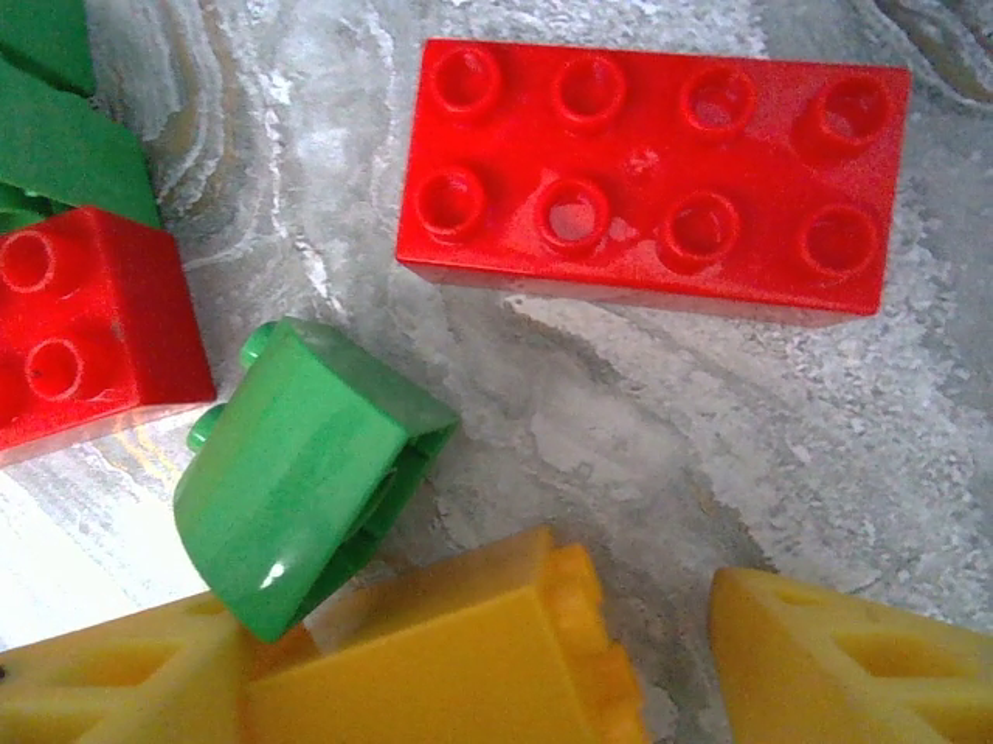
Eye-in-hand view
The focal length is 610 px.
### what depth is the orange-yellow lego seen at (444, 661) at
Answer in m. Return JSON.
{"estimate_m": 0.069}

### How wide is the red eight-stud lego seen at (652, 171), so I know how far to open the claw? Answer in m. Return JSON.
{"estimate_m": 0.031}

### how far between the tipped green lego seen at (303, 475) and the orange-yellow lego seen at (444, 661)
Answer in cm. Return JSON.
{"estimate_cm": 2.7}

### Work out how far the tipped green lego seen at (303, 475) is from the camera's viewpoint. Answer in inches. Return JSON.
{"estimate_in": 2.9}

